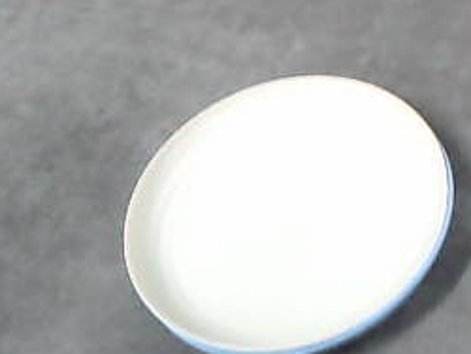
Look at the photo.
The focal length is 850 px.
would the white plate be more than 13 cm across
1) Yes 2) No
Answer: 1
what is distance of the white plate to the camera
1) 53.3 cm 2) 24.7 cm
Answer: 1
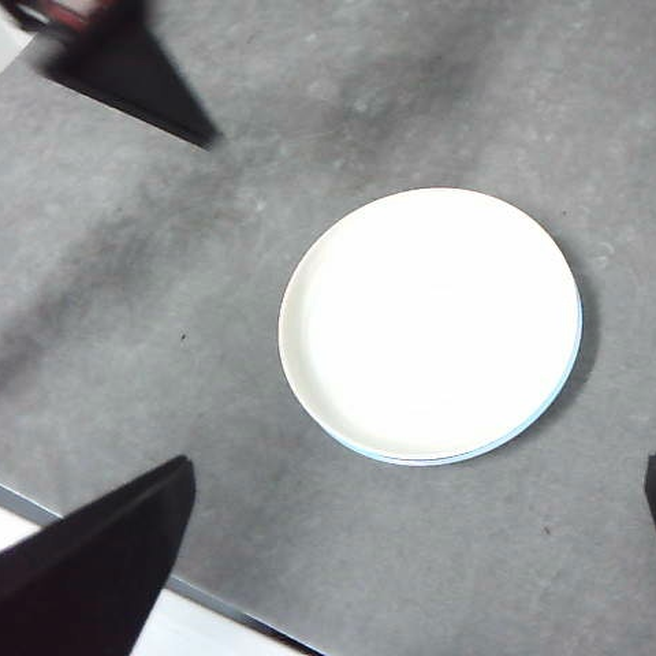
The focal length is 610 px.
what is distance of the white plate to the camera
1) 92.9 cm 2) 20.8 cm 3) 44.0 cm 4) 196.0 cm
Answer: 3
